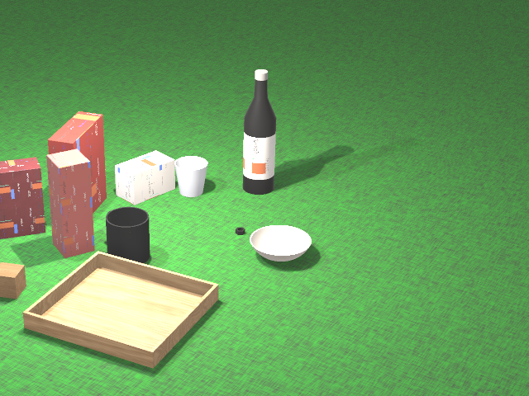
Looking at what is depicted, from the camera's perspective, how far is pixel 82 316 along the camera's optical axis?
2.113 m

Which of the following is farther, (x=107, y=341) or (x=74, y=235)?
(x=74, y=235)

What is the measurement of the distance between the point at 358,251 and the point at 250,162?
368 mm

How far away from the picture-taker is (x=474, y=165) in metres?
2.779

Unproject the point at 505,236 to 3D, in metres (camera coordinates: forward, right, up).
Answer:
(2.450, 0.545, -0.087)

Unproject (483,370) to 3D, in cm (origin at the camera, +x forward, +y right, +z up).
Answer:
(199.5, 40.3, -31.9)

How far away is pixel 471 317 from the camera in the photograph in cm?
215.3

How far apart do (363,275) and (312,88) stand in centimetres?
105.9

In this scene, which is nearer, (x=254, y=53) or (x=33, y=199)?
(x=33, y=199)

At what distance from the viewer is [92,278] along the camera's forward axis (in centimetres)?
223.8

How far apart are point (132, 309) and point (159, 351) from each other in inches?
7.11

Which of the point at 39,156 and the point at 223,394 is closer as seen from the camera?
the point at 223,394

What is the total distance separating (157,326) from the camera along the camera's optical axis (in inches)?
82.26

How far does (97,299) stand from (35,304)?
0.436 feet

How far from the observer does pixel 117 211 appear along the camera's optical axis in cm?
231.6

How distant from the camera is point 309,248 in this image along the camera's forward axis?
2.377 meters

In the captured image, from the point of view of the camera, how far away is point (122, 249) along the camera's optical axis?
2.268 meters
